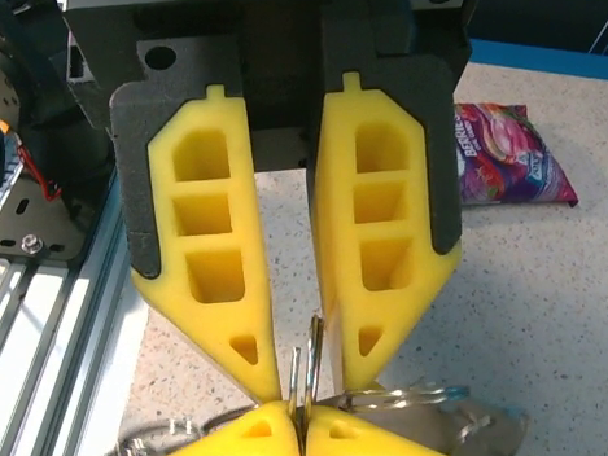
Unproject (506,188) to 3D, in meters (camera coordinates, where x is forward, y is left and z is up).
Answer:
(0.445, -0.176, 0.034)

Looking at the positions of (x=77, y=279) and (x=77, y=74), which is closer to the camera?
(x=77, y=74)

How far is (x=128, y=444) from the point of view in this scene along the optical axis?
11.47 inches

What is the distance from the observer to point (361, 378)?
0.098 m

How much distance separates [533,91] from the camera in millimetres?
587

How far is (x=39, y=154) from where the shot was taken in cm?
35.9

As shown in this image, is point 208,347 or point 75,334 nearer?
point 208,347

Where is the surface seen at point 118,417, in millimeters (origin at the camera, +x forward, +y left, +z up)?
(303, 113, -116)

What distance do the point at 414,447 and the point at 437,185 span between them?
2.00 inches

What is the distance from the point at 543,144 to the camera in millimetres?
480

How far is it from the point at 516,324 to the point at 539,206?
0.137 m

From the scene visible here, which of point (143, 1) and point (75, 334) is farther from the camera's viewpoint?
point (75, 334)

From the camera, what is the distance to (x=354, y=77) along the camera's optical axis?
103mm

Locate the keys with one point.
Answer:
(451, 421)

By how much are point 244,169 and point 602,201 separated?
0.482 metres

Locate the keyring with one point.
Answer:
(304, 368)

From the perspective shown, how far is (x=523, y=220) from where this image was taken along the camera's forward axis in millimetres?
452

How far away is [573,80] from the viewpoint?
61.5 cm

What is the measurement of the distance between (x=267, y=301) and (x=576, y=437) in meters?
0.322
